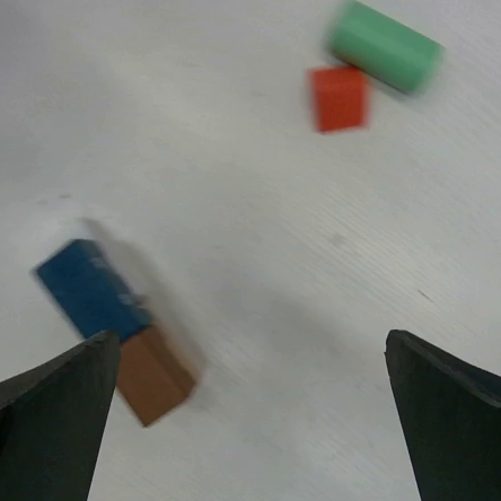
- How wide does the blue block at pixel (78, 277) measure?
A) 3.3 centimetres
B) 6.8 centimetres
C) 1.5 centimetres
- A) 3.3 centimetres
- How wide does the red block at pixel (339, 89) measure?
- 3.1 centimetres
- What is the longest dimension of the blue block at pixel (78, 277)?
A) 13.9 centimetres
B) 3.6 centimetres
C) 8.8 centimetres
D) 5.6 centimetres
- D) 5.6 centimetres
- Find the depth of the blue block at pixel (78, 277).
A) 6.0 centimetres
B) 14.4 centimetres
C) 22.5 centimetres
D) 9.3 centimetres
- C) 22.5 centimetres
